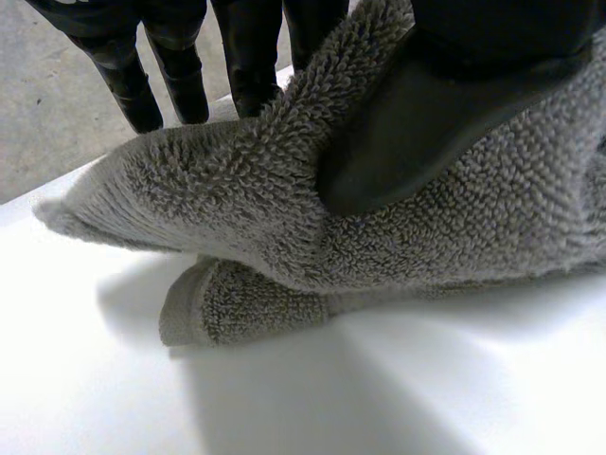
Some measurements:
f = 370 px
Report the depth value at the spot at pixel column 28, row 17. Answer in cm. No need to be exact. 47 centimetres
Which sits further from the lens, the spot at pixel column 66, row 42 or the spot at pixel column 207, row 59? the spot at pixel column 207, row 59
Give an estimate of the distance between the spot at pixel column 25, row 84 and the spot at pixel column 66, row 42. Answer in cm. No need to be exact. 8 centimetres
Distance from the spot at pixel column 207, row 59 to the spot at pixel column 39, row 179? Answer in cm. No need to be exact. 31 centimetres
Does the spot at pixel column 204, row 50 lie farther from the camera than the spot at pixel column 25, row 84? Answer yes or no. yes
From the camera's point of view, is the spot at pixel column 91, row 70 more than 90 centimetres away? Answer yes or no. no
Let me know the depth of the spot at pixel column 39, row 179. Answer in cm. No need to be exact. 54 centimetres
